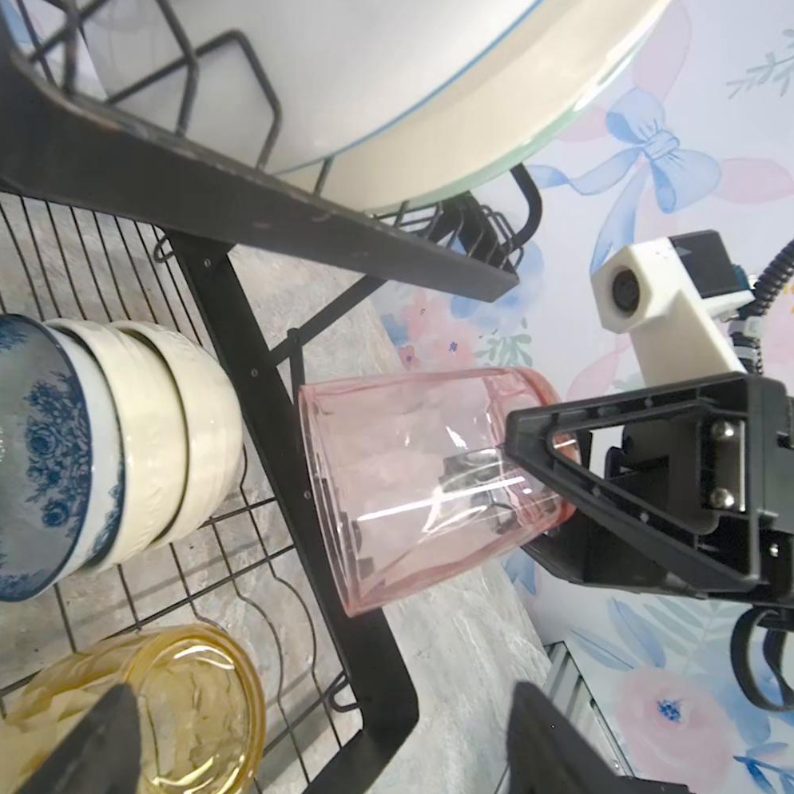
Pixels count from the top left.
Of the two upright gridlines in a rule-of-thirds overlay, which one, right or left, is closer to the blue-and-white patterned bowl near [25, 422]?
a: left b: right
a
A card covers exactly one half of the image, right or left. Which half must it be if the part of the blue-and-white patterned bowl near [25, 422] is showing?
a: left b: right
b
